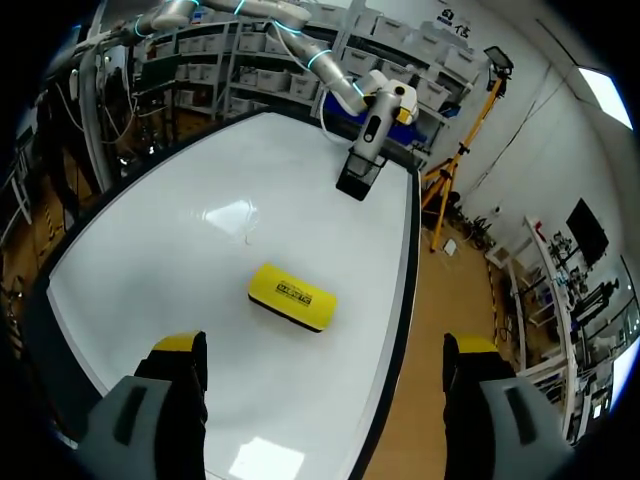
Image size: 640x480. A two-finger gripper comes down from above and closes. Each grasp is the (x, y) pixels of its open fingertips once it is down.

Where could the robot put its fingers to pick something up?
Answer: [[280, 330], [310, 280]]

